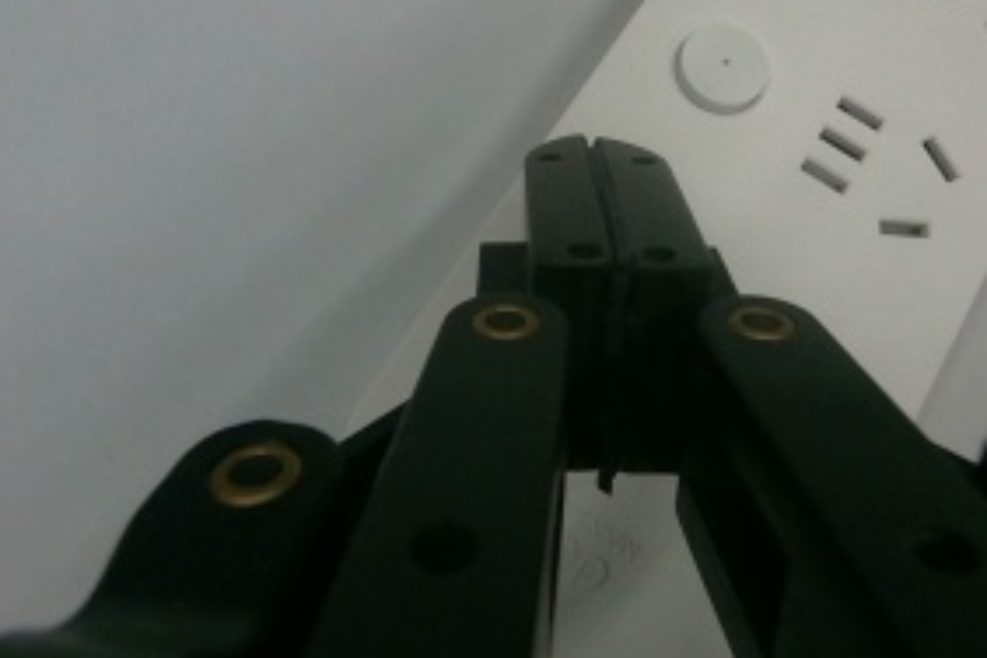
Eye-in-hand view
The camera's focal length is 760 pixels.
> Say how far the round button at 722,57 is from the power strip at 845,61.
2.1cm
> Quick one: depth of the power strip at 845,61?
12.6cm
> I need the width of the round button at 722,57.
1.5cm
